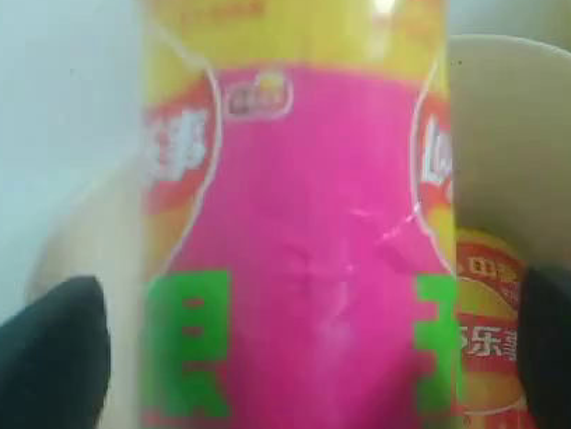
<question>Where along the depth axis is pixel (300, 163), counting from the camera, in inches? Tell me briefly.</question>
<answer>In camera coordinates, pixel (300, 163) has a depth of 3.7in.</answer>
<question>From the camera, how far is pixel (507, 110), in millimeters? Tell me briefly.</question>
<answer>The estimated depth of pixel (507, 110) from the camera is 224mm.</answer>
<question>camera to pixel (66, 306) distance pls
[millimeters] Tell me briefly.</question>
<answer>From the lens, pixel (66, 306) is about 103mm away.</answer>
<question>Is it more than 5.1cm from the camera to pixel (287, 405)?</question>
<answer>yes</answer>
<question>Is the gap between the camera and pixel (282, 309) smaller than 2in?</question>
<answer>no</answer>
